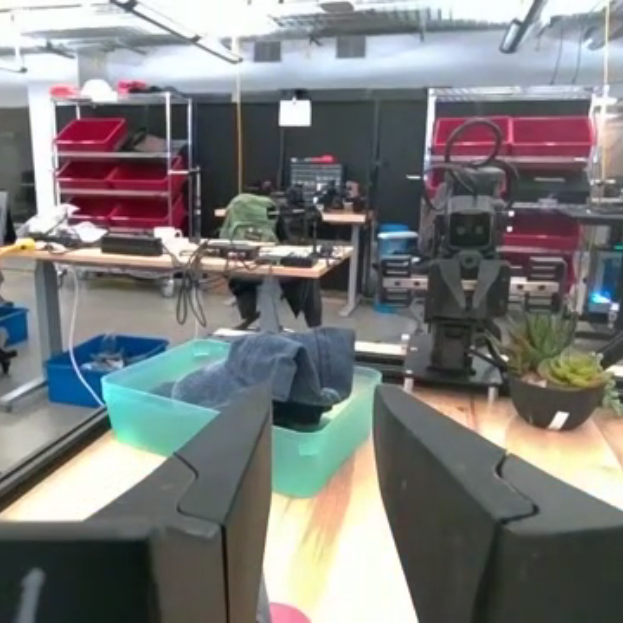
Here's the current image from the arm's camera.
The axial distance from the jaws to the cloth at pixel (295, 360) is 39 centimetres.
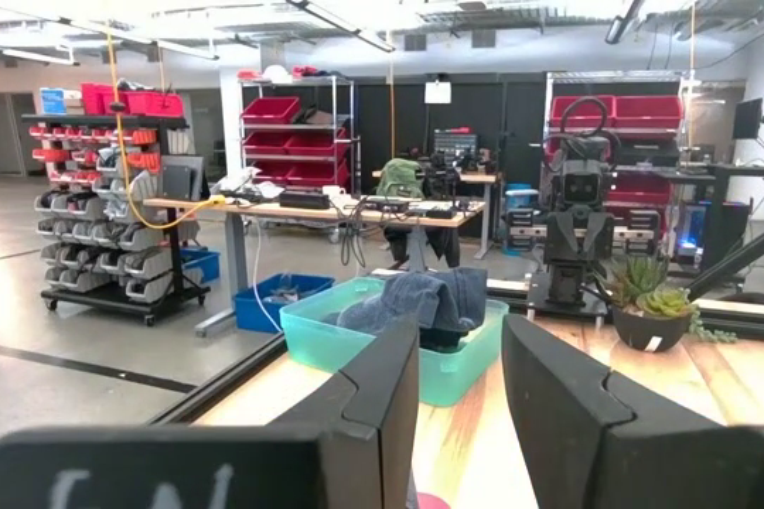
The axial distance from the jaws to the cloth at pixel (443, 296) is 40 centimetres.
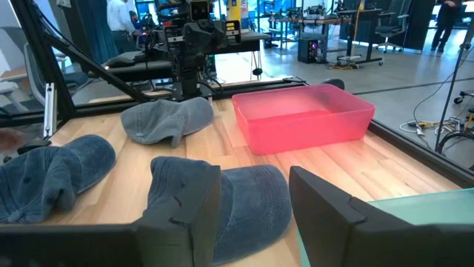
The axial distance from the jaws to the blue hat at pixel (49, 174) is 19 centimetres.
